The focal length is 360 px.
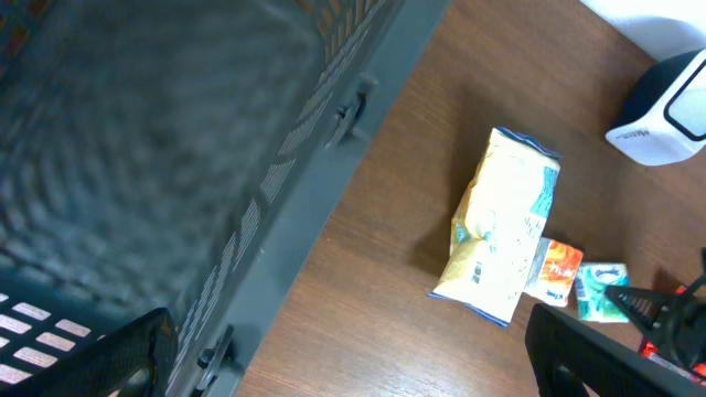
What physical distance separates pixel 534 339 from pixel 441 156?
1.179 ft

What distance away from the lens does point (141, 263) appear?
14.00 inches

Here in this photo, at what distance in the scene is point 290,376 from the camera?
1.325 ft

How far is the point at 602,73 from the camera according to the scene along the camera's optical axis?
480 mm

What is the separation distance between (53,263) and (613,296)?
62.8cm

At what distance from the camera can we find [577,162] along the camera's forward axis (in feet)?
1.558

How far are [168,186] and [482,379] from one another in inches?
17.23

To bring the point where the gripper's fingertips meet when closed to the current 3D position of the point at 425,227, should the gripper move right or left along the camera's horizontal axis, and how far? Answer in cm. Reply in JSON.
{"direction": "right", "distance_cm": 8.7}

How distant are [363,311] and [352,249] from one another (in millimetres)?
74

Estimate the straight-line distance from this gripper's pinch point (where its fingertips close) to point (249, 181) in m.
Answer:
0.303

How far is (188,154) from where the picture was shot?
0.363 meters

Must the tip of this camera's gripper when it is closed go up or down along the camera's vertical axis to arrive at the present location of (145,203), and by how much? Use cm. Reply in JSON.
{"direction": "up", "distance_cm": 2.9}

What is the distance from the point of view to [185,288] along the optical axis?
14.31 inches

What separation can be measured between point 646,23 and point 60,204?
70.4cm

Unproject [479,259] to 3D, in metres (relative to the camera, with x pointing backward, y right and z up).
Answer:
(-0.400, 0.140, -0.068)

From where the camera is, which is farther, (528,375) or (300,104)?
(528,375)

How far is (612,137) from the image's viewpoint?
472mm

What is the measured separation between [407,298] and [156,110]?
34.3cm

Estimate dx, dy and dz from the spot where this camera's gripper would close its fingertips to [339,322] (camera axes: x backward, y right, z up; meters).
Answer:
(-0.319, -0.016, -0.109)

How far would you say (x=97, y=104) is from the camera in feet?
1.136

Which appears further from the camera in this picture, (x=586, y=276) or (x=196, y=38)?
(x=586, y=276)

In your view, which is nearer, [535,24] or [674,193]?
[535,24]

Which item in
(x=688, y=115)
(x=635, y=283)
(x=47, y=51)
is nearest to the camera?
(x=47, y=51)

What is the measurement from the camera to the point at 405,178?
42.7 centimetres

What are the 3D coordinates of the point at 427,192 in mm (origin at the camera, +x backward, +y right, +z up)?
(-433, 89, 8)

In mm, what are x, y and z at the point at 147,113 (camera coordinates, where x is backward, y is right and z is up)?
(-355, -206, 86)

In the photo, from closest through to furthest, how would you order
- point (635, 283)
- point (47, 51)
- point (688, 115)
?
1. point (47, 51)
2. point (688, 115)
3. point (635, 283)
